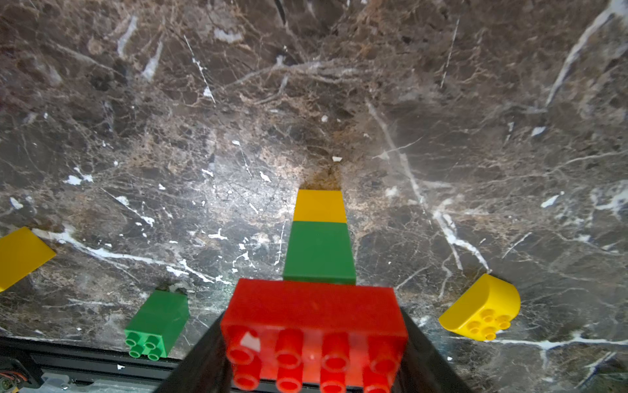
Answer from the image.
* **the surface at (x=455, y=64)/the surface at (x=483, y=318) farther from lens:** the surface at (x=483, y=318)
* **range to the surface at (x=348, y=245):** 11.2 cm
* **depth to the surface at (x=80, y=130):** 14.9 cm
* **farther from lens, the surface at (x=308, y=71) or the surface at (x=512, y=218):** the surface at (x=512, y=218)
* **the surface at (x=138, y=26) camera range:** 12.3 cm
